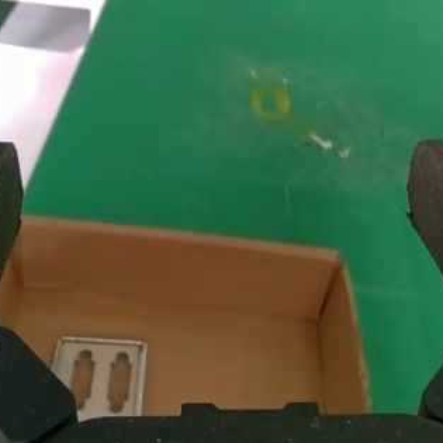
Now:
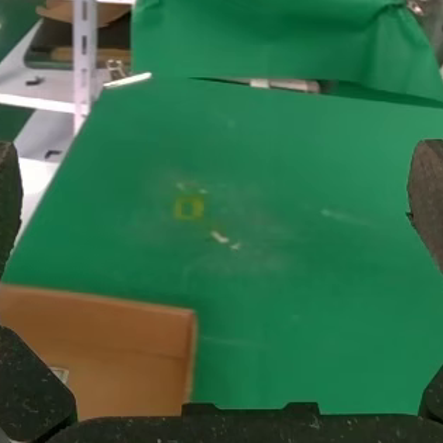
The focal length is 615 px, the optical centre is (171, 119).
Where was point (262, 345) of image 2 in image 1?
[416, 293]
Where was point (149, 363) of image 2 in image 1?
[265, 328]
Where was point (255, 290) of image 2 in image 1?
[387, 214]
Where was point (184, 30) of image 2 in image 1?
out of view
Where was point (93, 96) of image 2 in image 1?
out of view
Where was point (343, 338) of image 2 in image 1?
out of view
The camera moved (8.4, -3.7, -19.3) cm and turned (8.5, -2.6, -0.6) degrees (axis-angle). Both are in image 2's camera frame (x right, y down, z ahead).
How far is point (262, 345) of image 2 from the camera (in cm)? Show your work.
In image 1: (416, 293)
Lens distortion: small
Corrected for the turn = (416, 293) rotated by (-8.5, 2.6, 0.6) degrees = (462, 404)
Shift in x = 462 - 262 = 200 px
Pixels from centre = 462 - 171 = 291 px
Depth = (focal length * move right - pixels from centre * move ahead) / shift = (615 * 8.4 - 291 * (-19.3)) / 200 = (5166 - (-5616.3)) / 200 = 10782.3 / 200 = 53.9 cm
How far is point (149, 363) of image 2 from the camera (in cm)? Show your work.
In image 1: (265, 328)
Lens distortion: small
Corrected for the turn = (265, 328) rotated by (-8.5, 2.6, 0.6) degrees = (298, 440)
Shift in x = 298 - 149 = 149 px
Pixels from centre = 298 - 171 = 127 px
Depth = (focal length * move right - pixels from centre * move ahead) / shift = (615 * 8.4 - 127 * (-19.3)) / 149 = (5166 - (-2451.1)) / 149 = 7617.1 / 149 = 51.1 cm
